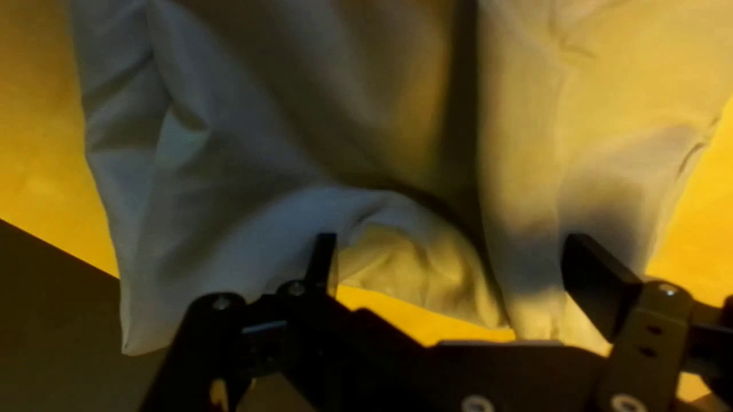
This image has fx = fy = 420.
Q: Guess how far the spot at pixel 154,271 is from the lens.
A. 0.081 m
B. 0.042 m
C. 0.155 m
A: C. 0.155 m
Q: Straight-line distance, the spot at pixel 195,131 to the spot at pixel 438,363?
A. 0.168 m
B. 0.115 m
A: B. 0.115 m
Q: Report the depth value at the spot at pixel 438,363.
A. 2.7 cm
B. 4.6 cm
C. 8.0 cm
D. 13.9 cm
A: C. 8.0 cm
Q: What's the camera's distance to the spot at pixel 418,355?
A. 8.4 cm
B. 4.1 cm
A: A. 8.4 cm
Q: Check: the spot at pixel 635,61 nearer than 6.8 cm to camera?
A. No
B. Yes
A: A. No
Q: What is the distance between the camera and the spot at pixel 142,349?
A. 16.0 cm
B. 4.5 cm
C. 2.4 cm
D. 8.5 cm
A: A. 16.0 cm
